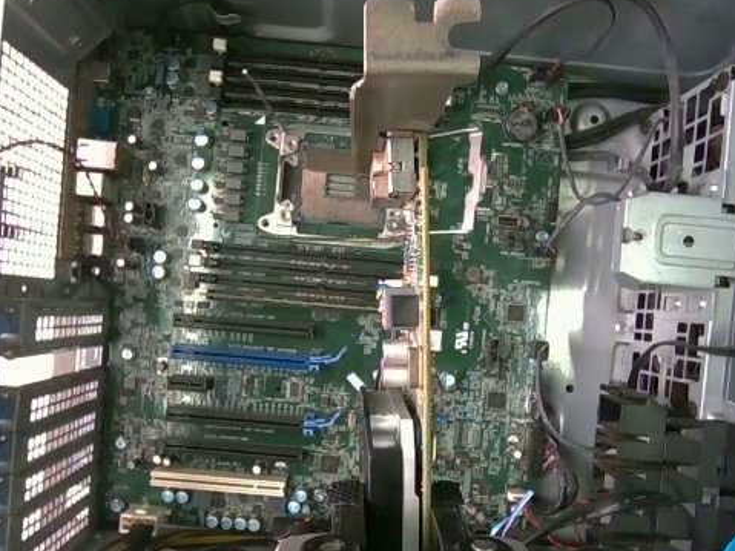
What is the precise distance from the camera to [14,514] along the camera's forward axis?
28.4 centimetres

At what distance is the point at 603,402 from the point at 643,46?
0.21m

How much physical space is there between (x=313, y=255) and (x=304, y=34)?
0.467 feet

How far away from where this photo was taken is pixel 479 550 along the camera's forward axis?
0.10 meters

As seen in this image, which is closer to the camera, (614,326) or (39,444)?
(39,444)

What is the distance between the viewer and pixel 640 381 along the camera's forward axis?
39.0 cm

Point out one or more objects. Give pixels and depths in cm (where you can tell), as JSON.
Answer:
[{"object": "metal drive cage", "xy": [709, 247], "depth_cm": 32.5}, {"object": "gpu", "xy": [405, 401]}, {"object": "green motherboard", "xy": [258, 247], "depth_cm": 39.4}]

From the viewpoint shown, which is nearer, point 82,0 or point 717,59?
point 82,0

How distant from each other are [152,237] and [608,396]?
0.982 feet

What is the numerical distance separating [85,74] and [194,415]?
0.22 metres

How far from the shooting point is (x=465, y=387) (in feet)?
1.30

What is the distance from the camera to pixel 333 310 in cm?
39.5

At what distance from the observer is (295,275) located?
0.40 metres

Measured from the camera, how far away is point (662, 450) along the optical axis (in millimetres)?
322

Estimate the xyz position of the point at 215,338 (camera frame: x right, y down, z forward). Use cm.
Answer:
(-9.9, 4.1, 39.1)

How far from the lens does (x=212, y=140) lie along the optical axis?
39.7cm

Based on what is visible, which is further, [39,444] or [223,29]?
[223,29]

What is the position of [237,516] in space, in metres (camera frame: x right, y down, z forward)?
(-0.085, 0.158, 0.384)
